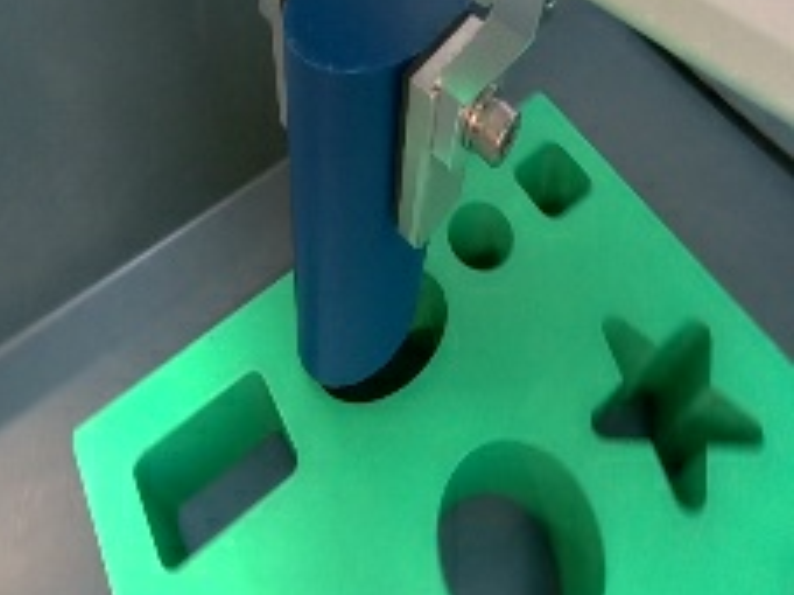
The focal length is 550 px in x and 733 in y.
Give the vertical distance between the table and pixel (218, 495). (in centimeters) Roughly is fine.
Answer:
Its height is 0 cm.
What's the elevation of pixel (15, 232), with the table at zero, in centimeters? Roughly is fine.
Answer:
It's 4 cm up.
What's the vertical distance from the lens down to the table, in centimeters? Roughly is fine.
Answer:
It's 23 cm up.
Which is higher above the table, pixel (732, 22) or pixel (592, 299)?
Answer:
Pixel (732, 22) is higher.
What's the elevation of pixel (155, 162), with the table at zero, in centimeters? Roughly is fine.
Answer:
It's 3 cm up.
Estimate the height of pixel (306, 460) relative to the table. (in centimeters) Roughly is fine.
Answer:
Its height is 5 cm.
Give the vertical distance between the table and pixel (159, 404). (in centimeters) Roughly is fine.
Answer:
Its height is 5 cm.
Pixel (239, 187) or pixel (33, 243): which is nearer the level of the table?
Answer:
It's pixel (239, 187).
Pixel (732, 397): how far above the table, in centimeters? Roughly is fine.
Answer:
It's 5 cm up.
